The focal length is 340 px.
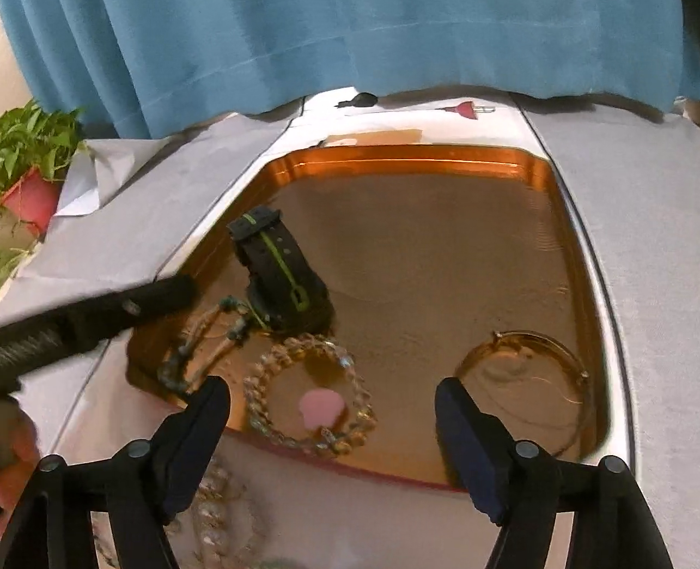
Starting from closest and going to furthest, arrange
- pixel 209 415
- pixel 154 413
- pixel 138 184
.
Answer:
pixel 209 415 → pixel 154 413 → pixel 138 184

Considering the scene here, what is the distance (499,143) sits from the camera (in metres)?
0.285

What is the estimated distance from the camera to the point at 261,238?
0.137 metres

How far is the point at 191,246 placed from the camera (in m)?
0.270

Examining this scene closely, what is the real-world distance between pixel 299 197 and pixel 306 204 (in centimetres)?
1.6

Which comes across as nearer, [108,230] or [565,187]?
[565,187]

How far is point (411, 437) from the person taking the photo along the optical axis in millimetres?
122

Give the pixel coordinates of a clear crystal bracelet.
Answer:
(311,393)

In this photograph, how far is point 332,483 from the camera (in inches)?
4.53

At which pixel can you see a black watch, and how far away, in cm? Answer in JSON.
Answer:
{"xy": [284, 279], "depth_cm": 14.2}

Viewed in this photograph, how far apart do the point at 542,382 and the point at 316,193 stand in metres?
0.228

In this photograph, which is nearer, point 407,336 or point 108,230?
point 407,336

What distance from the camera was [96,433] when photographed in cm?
14.9

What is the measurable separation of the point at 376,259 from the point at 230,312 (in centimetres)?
9.5

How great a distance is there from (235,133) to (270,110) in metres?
0.078

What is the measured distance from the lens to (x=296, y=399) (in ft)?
0.476

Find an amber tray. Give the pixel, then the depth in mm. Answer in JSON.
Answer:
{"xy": [550, 186], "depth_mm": 208}

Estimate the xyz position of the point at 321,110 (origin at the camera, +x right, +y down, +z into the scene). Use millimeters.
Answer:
(-42, -270, 471)

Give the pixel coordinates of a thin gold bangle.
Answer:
(526, 385)

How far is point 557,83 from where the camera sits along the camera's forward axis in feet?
0.916

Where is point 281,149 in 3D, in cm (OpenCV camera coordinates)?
(-8.2, -16.7, 38.3)
